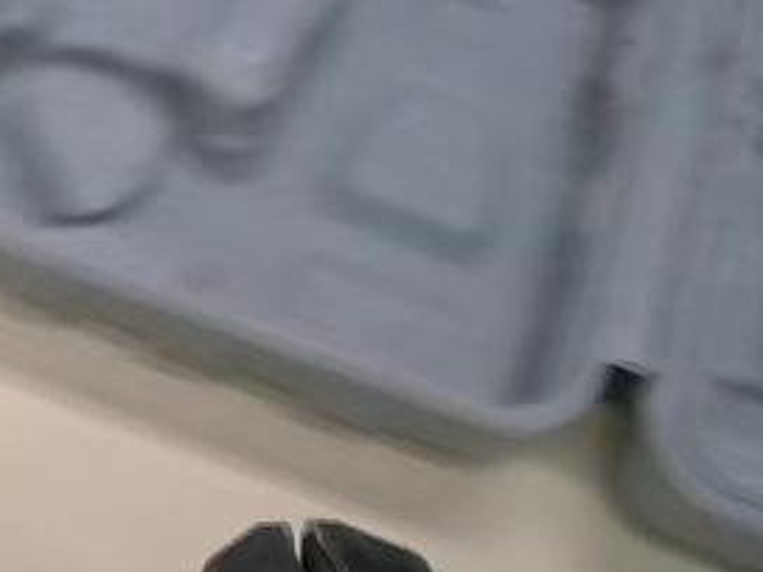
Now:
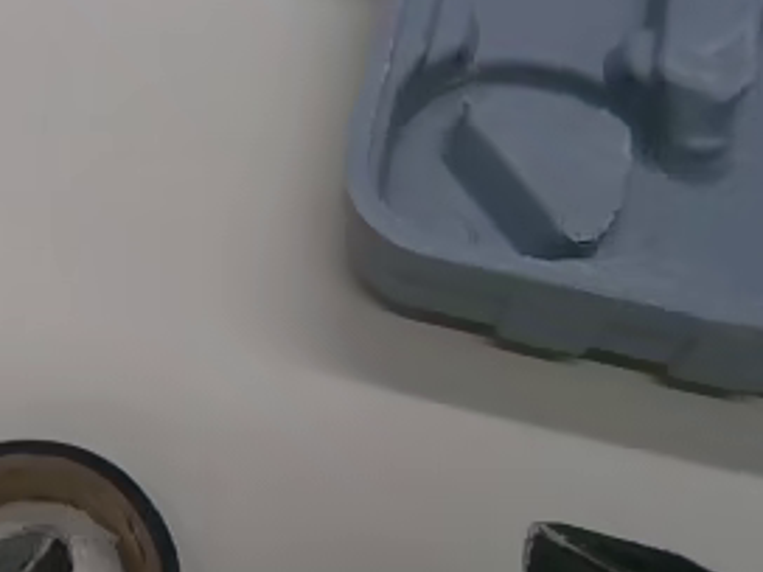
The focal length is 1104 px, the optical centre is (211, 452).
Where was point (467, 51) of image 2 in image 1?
[37, 30]
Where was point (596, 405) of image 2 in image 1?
[80, 370]
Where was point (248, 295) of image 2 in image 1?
out of view
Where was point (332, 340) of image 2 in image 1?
out of view
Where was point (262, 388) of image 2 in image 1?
out of view
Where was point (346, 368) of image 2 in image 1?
out of view
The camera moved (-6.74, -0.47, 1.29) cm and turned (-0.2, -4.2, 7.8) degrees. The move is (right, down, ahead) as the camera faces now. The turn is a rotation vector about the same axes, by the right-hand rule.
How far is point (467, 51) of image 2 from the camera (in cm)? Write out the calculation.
In image 1: (37, 30)
Lens distortion: small
Corrected for the turn = (37, 30) rotated by (0.2, 4.2, -7.8) degrees = (64, 52)
Disparity in x = 64 − 467 = -403 px
Pixels from centre = 64 − 211 = -147 px
Depth = (focal length × move right − pixels from centre × move ahead) / disparity = (1104 × (-6.74) − (-147) × 1.29) / (-403) = (-7440.96 − (-189.63)) / (-403) = -7251.33 / (-403) = 18.0 cm
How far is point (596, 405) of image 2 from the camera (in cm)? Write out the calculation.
In image 1: (80, 370)
Lens distortion: small
Corrected for the turn = (80, 370) rotated by (0.2, 4.2, -7.8) degrees = (151, 380)
Disparity in x = 151 − 596 = -445 px
Pixels from centre = 151 − 211 = -60 px
Depth = (focal length × move right − pixels from centre × move ahead) / disparity = (1104 × (-6.74) − (-60) × 1.29) / (-445) = (-7440.96 − (-77.4)) / (-445) = -7363.56 / (-445) = 16.5 cm
